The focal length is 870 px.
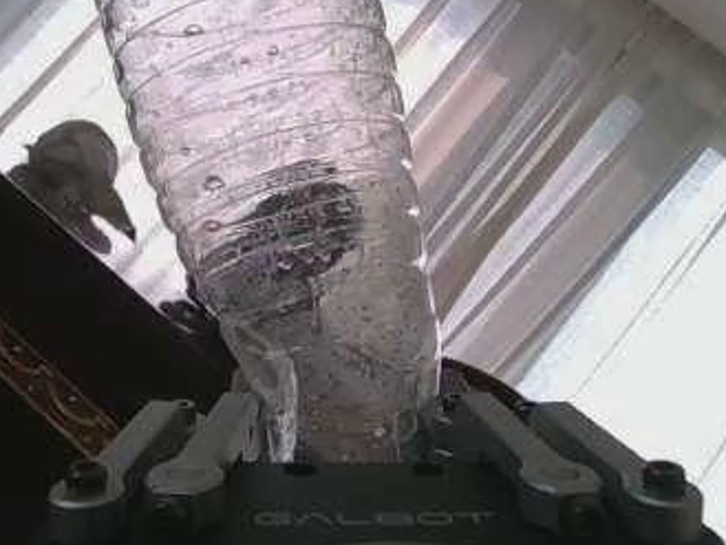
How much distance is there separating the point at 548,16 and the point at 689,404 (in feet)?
4.132

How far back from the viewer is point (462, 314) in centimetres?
260.5

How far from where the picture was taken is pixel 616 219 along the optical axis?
2.705 metres

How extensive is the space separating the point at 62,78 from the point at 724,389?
2.212m

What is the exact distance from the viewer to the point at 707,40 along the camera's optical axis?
256.7cm

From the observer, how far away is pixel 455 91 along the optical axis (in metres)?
2.692

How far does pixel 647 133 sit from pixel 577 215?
0.356 metres

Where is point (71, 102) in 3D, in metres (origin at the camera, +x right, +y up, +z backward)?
(-0.902, 0.524, -2.582)

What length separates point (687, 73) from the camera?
109.23 inches

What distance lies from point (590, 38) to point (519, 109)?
0.335 meters

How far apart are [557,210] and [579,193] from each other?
0.308 feet

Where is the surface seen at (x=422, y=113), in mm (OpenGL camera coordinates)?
(180, 488, -2632)

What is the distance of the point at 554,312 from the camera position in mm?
2655

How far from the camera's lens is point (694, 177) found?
8.988 feet

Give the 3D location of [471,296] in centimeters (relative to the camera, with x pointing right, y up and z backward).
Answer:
(31.7, -6.9, -261.7)

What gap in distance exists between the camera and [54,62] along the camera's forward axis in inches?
102.44

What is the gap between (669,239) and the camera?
2.709m
